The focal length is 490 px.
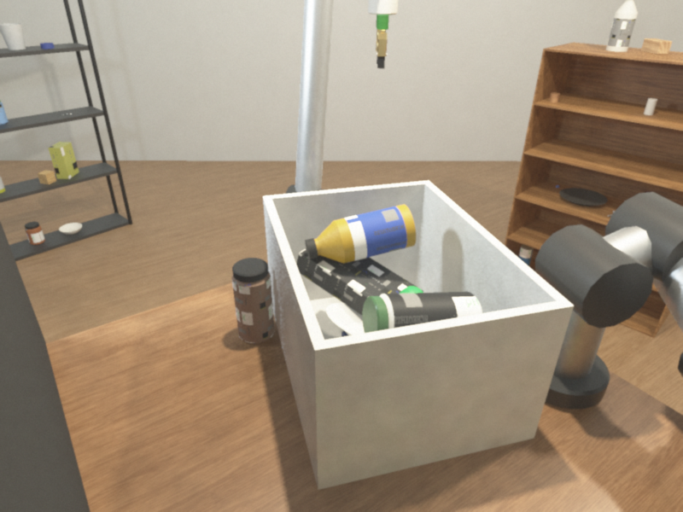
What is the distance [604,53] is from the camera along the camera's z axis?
1655 mm

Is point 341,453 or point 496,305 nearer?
point 341,453

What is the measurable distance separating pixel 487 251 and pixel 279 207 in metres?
0.345

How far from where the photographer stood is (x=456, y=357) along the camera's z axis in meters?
0.545

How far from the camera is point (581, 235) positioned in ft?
2.177

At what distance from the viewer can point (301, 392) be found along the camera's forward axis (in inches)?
24.92

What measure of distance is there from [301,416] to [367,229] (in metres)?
0.283

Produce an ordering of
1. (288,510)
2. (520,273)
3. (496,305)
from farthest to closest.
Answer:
(496,305) → (520,273) → (288,510)

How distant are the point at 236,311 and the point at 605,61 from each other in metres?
1.792

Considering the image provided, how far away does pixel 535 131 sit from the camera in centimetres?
194.4

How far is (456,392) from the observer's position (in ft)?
1.887

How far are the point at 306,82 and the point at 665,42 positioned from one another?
144.9 centimetres

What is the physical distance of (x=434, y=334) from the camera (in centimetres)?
51.9

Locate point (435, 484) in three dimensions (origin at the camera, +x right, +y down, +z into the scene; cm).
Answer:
(11.6, 28.1, 60.3)

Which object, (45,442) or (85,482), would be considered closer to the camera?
(45,442)

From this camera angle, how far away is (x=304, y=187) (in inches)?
35.14

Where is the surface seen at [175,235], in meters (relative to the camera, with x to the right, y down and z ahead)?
(-0.853, -0.103, 2.520)

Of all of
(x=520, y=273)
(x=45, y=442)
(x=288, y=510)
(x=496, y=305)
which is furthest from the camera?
(x=496, y=305)

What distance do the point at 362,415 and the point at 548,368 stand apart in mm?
238

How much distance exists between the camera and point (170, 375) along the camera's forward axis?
2.502 ft

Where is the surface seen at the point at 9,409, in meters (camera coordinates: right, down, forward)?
(-0.179, 0.083, 0.265)

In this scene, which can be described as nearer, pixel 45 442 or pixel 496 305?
pixel 45 442

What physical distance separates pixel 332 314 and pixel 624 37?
161.5 centimetres
